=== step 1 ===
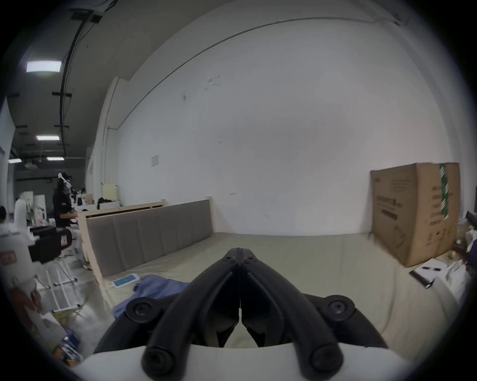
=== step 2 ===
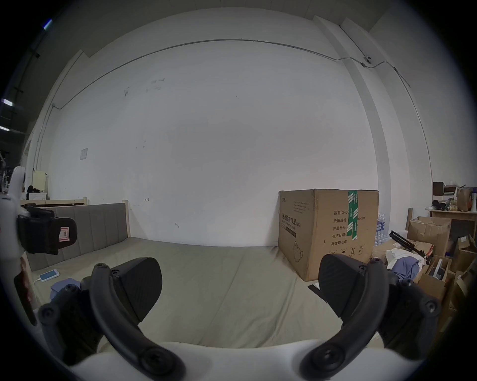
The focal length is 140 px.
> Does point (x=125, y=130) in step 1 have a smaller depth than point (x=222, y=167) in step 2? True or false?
False
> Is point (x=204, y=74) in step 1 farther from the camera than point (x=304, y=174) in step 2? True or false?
True
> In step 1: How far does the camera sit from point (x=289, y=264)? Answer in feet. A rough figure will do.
2
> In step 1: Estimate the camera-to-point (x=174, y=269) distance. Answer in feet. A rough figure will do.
2
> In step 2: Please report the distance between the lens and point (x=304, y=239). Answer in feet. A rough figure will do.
2
